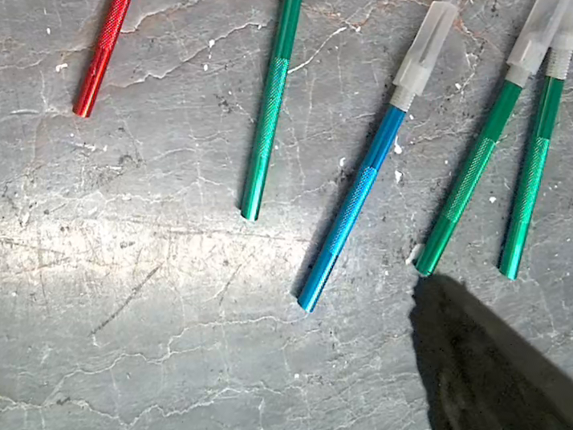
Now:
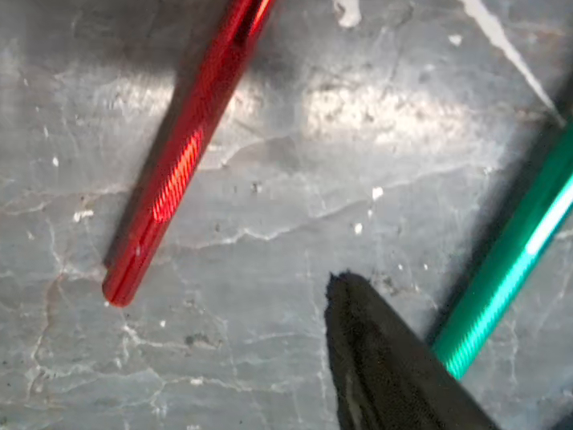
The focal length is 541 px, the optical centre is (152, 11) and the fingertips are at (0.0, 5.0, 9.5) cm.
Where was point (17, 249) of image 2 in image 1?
[21, 94]
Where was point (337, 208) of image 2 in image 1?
[193, 54]
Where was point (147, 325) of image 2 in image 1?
[96, 150]
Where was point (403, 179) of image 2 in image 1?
[222, 34]
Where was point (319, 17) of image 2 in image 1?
out of view
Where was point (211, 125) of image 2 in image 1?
out of view
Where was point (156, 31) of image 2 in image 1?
out of view
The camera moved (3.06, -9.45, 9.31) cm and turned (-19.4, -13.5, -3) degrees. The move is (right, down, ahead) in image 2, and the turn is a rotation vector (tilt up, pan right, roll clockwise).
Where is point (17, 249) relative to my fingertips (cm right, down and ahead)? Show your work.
Same point in image 1: (21, 94)
Lens distortion: small
Without the rotation = (21, 94) rotated by (19.4, 13.5, 3) degrees = (152, -95)
Parallax in y = -95 - 249 = -344 px
Pixels from centre = -95 - 11 = -106 px
Depth = (focal length * move down - pixels from centre * move ahead) / parallax = (541 * (-9.45) - (-106) * 9.31) / (-344) = (-5112.45 - (-986.86)) / (-344) = -4125.59 / (-344) = 12.0 cm
Right of the camera ≈ -3.0 cm
Down from the camera ≈ 4.9 cm
From the fingertips = (right, down, depth) - fingertips = (-3.0, 4.9, 12.0) - (0.0, 5.0, 9.5) = (-3.0, -0.1, 2.5) cm
If I closed now, would that point be between the fingertips? no
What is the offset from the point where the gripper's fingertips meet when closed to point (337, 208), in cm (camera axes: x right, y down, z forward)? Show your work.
Same point in image 1: (193, 54)
Lens distortion: small
Without the rotation = (193, 54) rotated by (19.4, 13.5, 3) degrees = (333, -130)
Parallax in y = -130 - 208 = -338 px
Pixels from centre = -130 - 11 = -141 px
Depth = (focal length * move down - pixels from centre * move ahead) / parallax = (541 * (-9.45) - (-141) * 9.31) / (-338) = (-5112.45 - (-1312.71)) / (-338) = -3799.74 / (-338) = 11.2 cm
Right of the camera ≈ 3.8 cm
Down from the camera ≈ 3.8 cm
From the fingertips = (right, down, depth) - fingertips = (3.8, 3.8, 11.2) - (0.0, 5.0, 9.5) = (3.8, -1.2, 1.7) cm
If I closed now, would that point be between the fingertips? no
